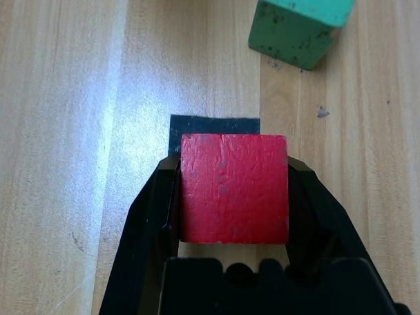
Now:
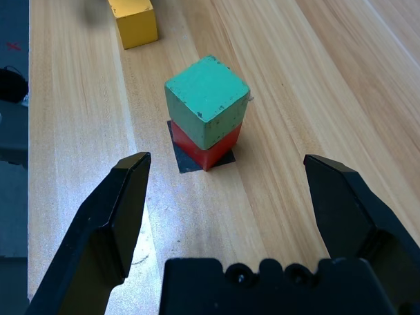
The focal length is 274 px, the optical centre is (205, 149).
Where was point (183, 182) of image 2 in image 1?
hidden
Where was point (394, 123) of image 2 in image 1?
out of view
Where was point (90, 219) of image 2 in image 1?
on the gripper
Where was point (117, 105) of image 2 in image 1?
[98, 56]
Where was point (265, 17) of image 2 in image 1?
out of view
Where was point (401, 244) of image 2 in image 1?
on the gripper
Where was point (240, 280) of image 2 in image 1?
on the gripper
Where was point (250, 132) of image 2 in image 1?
hidden
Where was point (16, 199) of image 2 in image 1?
hidden
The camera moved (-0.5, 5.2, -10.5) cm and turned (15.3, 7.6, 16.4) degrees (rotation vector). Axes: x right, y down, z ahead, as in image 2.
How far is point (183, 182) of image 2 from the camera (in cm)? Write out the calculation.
In image 1: hidden, so can't triangulate
Estimated depth ≈ 22.5 cm
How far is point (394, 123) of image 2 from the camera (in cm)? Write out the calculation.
In image 1: out of view, so can't triangulate
Estimated depth ≈ 24.8 cm
